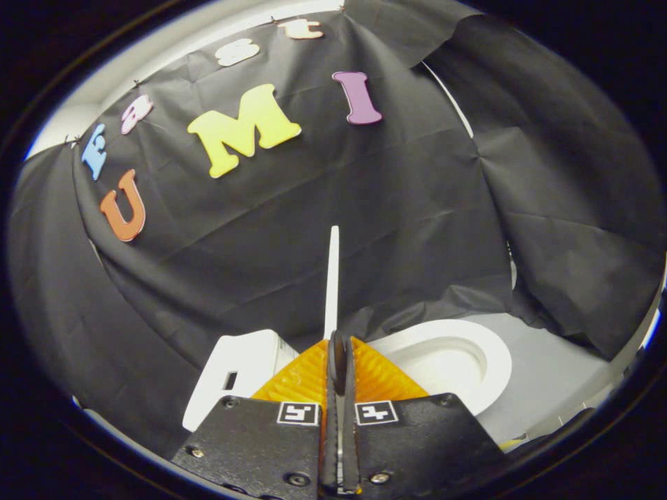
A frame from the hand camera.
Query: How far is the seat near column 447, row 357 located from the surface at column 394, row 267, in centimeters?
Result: roughly 63 cm
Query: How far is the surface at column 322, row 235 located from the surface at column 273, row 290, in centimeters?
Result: roughly 38 cm
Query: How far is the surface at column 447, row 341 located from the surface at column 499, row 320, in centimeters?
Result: roughly 65 cm
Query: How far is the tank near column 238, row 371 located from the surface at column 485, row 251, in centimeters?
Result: roughly 115 cm
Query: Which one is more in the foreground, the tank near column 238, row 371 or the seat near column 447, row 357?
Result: the tank
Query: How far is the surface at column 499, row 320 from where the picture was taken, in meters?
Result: roughly 0.85 m
